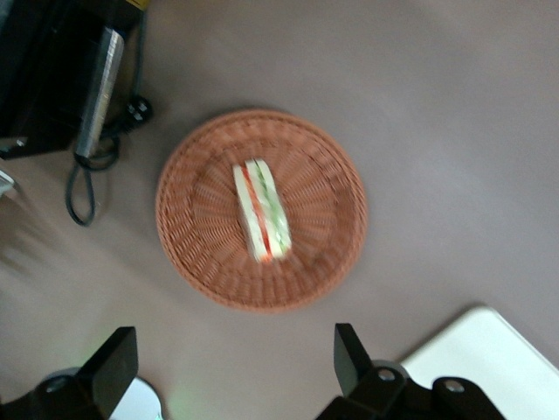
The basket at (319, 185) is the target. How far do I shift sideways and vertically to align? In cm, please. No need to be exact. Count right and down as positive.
[+7, -4]

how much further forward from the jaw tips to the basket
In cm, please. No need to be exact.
34

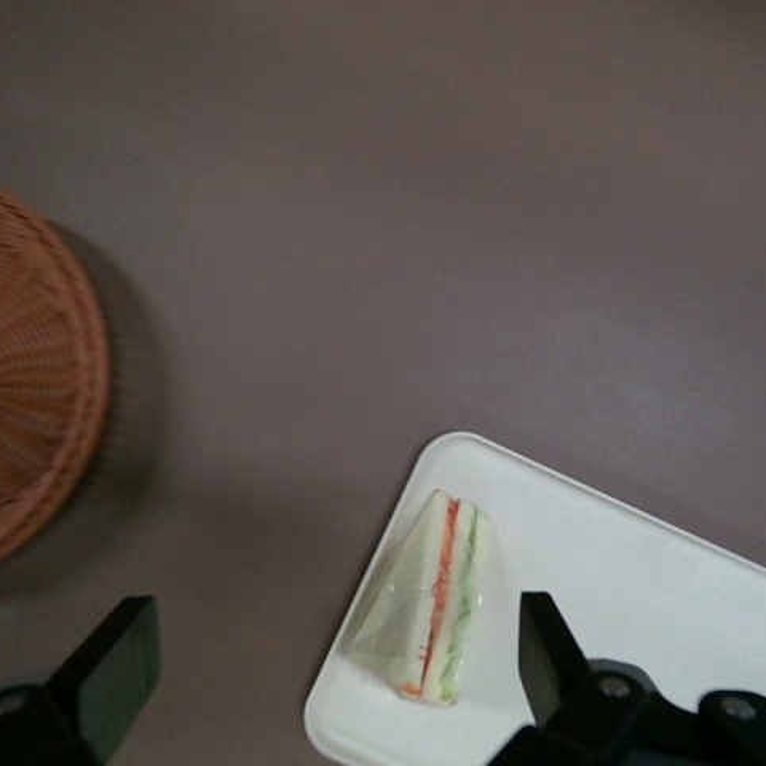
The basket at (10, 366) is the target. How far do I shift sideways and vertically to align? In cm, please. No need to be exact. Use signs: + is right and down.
[-29, -2]

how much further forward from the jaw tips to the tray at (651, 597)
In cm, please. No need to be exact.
29

